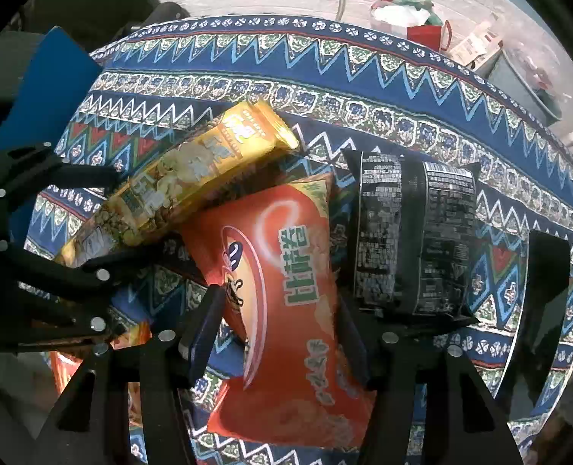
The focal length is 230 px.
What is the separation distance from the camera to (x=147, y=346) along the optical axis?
0.064 metres

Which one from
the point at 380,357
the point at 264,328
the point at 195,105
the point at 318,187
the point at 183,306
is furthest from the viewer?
the point at 195,105

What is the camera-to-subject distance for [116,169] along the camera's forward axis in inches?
5.95

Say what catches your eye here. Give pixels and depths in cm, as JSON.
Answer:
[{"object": "puffy orange crisp bag", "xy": [294, 291], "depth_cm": 9.5}]

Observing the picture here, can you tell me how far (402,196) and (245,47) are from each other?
17.1cm

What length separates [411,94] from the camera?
5.13 inches

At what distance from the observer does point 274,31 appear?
14.3 centimetres

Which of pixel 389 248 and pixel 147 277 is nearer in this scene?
pixel 389 248

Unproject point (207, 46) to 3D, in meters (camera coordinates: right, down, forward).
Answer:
(-0.070, -0.170, 0.155)

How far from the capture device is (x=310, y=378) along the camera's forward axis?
8.1 cm

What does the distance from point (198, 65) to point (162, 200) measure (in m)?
0.138

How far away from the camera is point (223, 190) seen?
0.415 ft

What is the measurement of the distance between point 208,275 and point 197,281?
18 millimetres

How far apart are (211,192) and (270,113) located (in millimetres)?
58

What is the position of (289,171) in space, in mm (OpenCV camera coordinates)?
(2, -38, 143)

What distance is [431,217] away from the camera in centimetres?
10.2

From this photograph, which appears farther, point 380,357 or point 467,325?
point 467,325

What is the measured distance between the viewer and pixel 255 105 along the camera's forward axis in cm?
12.4
